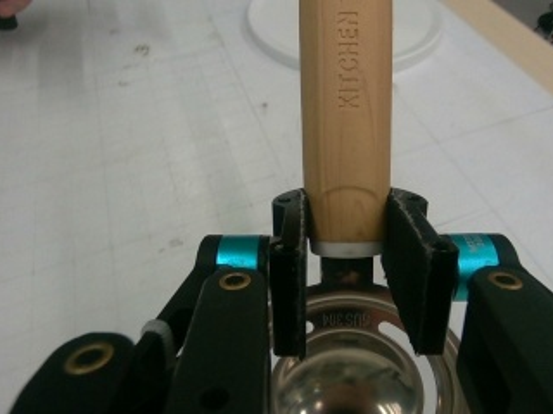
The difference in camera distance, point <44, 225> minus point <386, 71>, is 0.174 meters.
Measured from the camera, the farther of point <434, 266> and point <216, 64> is point <216, 64>.
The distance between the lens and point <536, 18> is 1.589 meters.
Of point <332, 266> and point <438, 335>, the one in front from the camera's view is point <438, 335>.
